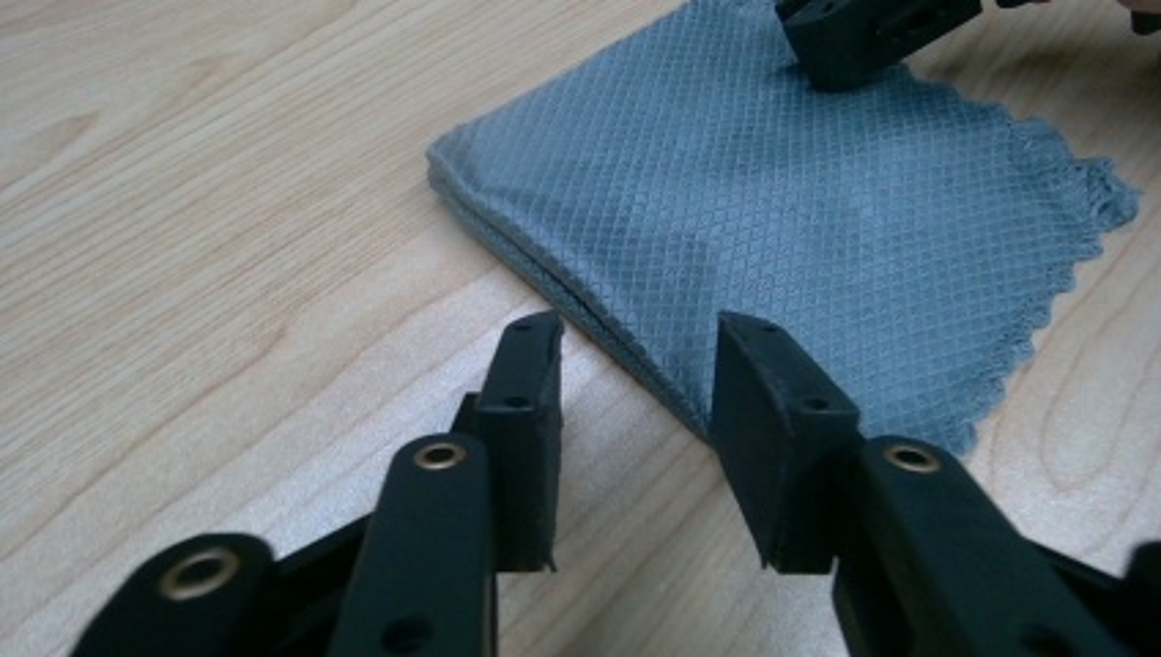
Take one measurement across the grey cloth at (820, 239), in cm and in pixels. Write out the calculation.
Real size ≈ 12.5 cm
Edge pixels: (578, 68), (1007, 372)
Size in pixels = √((1007 − 578)² + (372 − 68)²) = 526 px
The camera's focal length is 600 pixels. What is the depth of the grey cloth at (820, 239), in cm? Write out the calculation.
Depth = focal length × real size ÷ size in pixels = 600 × 12.5 ÷ 526 = 14.3 cm
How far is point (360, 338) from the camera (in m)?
0.122
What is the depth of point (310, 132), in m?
0.154
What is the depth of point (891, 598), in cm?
6.1
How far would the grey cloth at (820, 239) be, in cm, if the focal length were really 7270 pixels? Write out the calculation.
Depth = focal length × real size ÷ size in pixels = 7270 × 12.5 ÷ 526 = 172.8 cm
